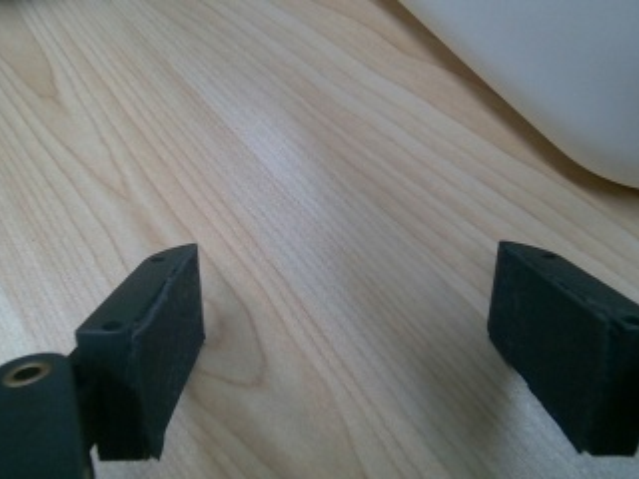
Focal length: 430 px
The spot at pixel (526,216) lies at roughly 122 millimetres from the camera.
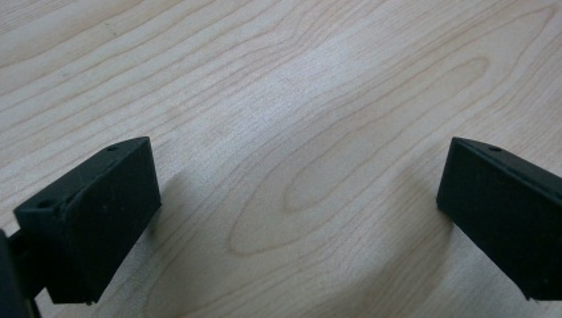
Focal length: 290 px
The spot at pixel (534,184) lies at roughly 59 millimetres from the camera.
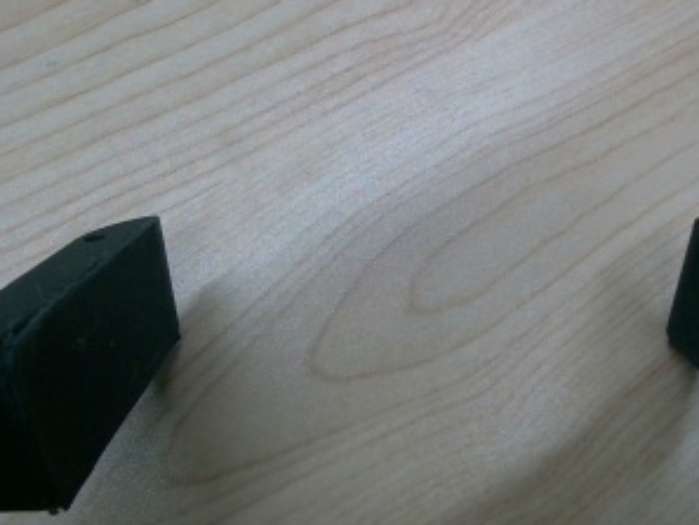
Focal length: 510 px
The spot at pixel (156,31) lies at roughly 123 millimetres from the camera.
